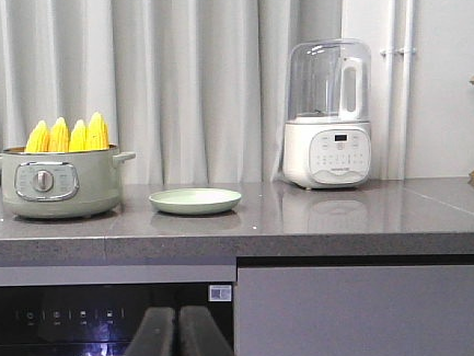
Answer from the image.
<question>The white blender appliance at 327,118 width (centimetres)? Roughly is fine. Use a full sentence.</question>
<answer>Side to side, the width of the white blender appliance at 327,118 is about 21 cm.</answer>
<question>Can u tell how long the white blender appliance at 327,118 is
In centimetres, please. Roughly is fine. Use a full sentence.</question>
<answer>The true length of the white blender appliance at 327,118, not its pixel size, is 35 cm.</answer>
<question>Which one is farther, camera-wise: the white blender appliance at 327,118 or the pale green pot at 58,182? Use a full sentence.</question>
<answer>From the camera's viewpoint, the farther of the white blender appliance at 327,118 and the pale green pot at 58,182 is the white blender appliance.</answer>
